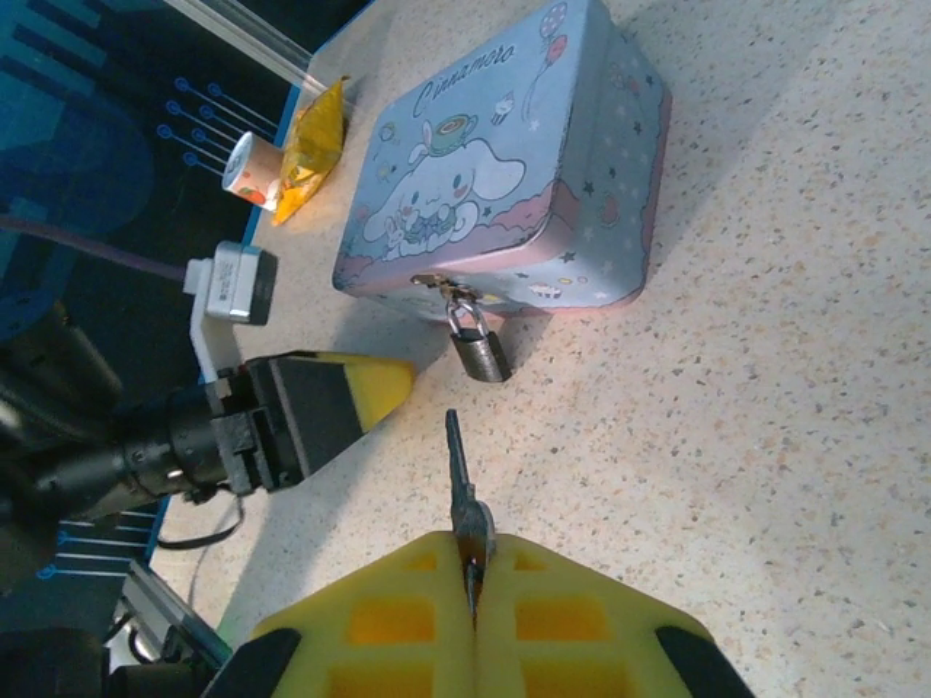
Q1. Depth estimate for the padlock, please. In cm, please. Roughly is fine.
A1. 30

Q2. Find the true width of the padlock. In cm, please. Roughly is fine.
A2. 2

